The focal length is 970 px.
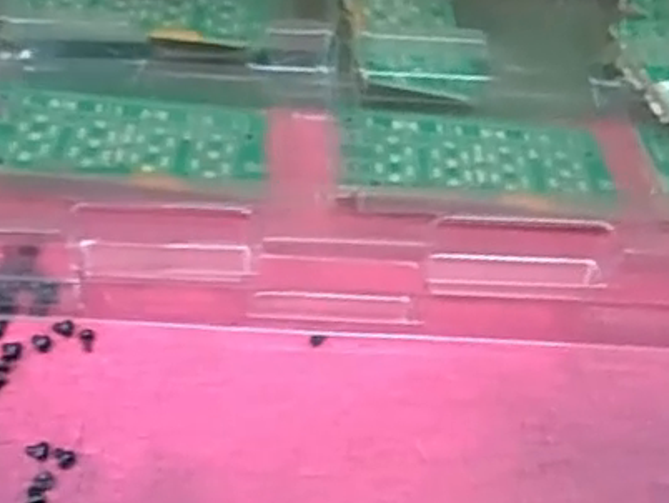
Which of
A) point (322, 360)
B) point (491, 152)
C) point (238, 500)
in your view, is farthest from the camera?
point (491, 152)

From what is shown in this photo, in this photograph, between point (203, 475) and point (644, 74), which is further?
point (644, 74)

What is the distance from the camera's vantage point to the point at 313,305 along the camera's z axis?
0.29 meters

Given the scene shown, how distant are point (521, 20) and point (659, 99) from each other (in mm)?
71

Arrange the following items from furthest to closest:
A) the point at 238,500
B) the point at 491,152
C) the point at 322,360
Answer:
the point at 491,152 > the point at 322,360 > the point at 238,500

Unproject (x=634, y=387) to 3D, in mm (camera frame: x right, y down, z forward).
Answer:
(89, 40, 291)

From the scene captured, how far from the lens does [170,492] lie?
260 mm

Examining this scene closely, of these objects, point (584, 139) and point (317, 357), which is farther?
point (584, 139)

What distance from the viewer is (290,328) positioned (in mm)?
292

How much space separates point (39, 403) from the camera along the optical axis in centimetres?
26.9

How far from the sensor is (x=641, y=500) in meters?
0.27

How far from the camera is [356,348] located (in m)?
0.29

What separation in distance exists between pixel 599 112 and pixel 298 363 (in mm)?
145

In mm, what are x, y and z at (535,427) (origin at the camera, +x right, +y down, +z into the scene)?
(57, 51, 281)

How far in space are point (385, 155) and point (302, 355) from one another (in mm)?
74

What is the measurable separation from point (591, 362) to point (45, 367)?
0.530 feet

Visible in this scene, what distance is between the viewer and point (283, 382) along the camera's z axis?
281 mm

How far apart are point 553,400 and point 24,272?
163 millimetres

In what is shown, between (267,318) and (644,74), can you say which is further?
(644,74)

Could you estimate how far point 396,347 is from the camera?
0.29 meters

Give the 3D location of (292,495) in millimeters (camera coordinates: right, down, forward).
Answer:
(-12, 66, 262)

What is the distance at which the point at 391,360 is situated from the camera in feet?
0.94

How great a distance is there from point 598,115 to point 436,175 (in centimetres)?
7.1
